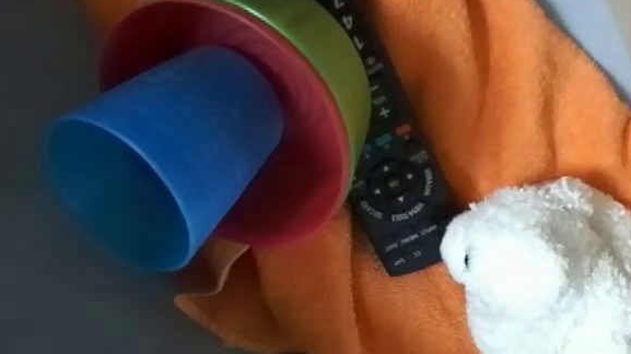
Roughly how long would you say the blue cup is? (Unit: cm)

9.9 cm

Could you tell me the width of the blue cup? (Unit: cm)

6.4 cm

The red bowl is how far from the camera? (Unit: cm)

36.1 cm

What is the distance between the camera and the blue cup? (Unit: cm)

29.5 cm

